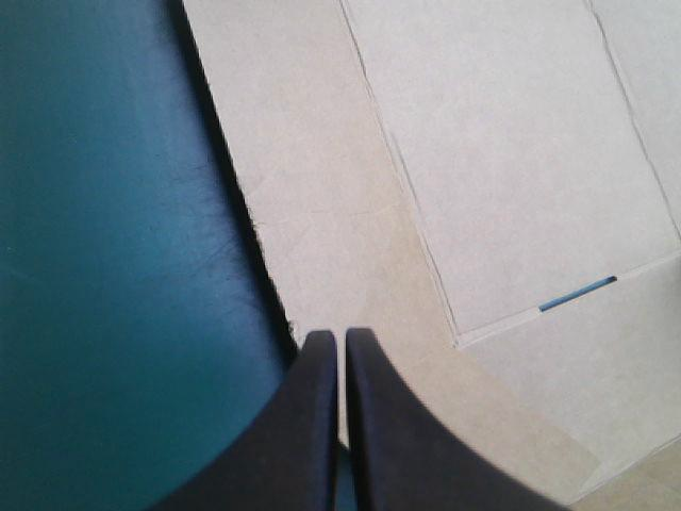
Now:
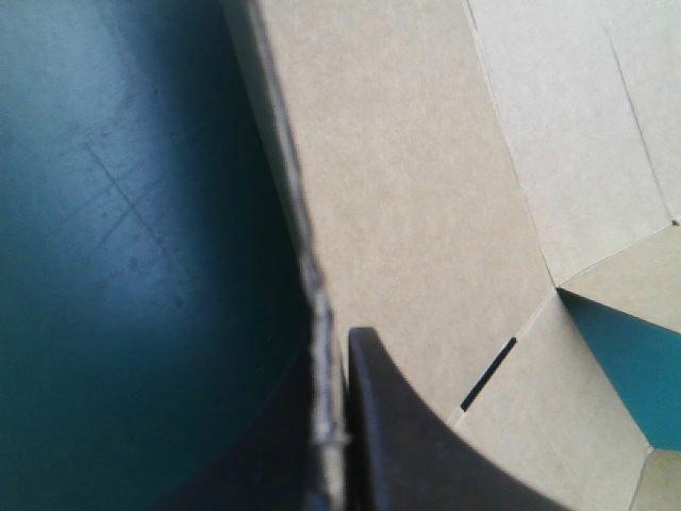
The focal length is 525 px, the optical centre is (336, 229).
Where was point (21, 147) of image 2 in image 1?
out of view
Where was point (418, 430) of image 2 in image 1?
on the gripper
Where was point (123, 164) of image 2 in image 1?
out of view
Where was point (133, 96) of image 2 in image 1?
out of view
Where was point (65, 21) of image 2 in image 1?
out of view
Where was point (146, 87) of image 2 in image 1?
out of view
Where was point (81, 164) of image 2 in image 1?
out of view
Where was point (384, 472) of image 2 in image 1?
on the gripper
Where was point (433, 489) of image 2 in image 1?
on the gripper
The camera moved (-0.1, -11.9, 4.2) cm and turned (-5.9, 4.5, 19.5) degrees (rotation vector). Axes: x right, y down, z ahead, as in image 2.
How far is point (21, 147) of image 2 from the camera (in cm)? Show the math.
In image 1: out of view, so can't triangulate
Depth ≈ 23.8 cm
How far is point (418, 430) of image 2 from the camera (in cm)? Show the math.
In image 1: it moves with the camera, so can't triangulate
Depth ≈ 7.6 cm
